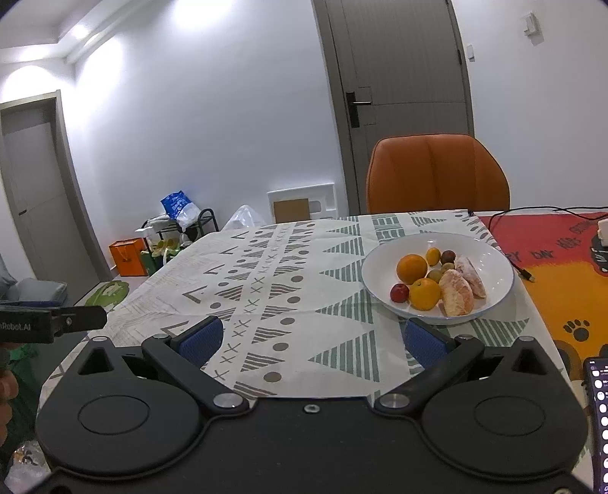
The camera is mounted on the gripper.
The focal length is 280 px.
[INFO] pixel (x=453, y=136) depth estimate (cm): 81
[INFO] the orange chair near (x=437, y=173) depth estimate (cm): 83
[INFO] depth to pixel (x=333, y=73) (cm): 151
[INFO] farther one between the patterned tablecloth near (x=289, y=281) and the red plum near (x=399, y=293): patterned tablecloth
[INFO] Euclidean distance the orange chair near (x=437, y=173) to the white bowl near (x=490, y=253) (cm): 56
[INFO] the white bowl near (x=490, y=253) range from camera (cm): 35
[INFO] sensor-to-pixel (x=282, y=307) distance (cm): 39
